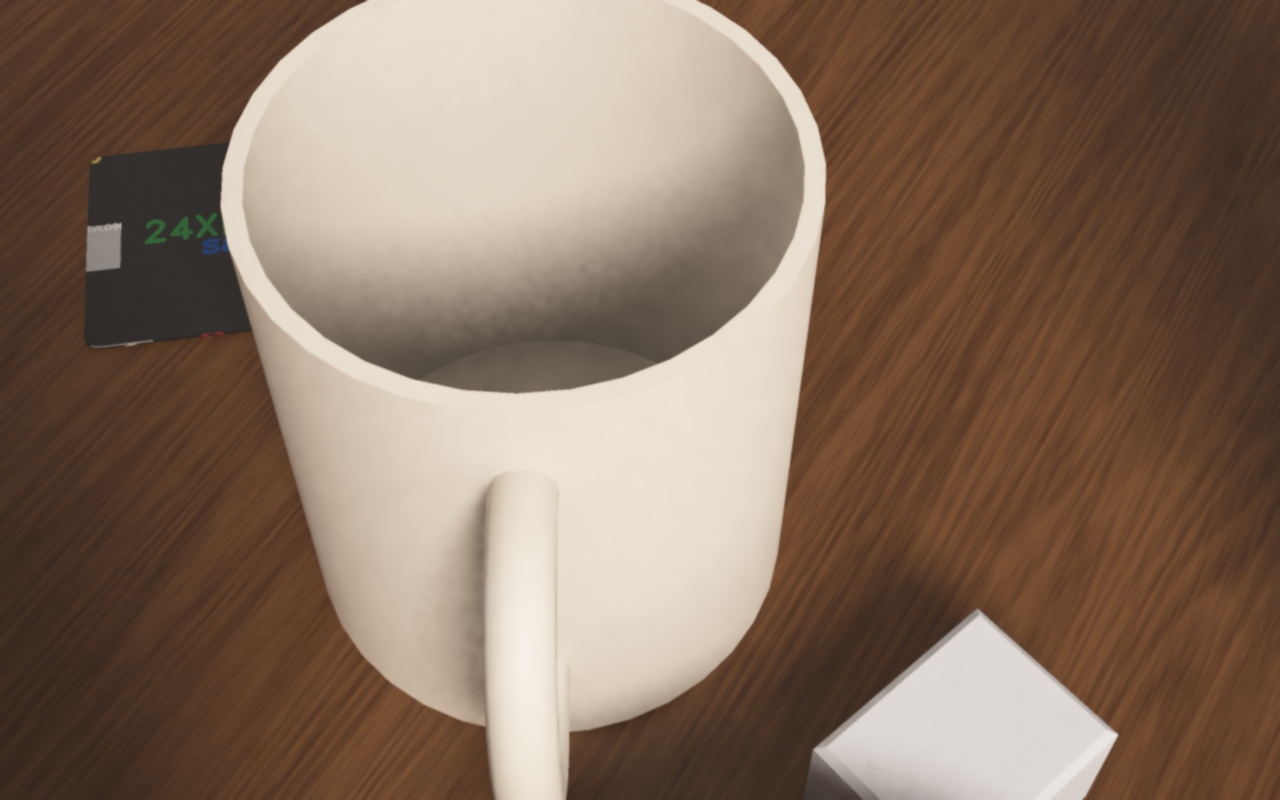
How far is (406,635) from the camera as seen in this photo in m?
0.293

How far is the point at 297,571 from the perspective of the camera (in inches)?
12.96

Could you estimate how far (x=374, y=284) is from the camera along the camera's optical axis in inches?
12.54

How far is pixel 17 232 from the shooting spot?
0.378m

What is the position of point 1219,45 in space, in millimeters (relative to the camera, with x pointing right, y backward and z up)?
(137, -413, 84)

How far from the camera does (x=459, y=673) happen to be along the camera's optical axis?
29.6 cm

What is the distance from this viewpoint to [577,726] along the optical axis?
1.014 ft

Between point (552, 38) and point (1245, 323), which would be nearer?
point (552, 38)

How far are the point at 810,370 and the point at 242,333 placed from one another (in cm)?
11.8

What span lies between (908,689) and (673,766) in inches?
1.85

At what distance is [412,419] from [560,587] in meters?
0.046

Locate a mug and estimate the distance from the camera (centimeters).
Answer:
[533, 273], 33.8 centimeters

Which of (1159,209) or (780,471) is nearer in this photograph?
(780,471)

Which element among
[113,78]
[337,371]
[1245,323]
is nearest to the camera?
[337,371]

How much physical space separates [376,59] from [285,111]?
0.020 metres

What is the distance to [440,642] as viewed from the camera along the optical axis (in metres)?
0.289

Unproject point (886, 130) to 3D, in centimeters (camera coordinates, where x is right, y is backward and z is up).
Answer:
(5.6, -39.6, 6.1)

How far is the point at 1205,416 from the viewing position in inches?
13.81
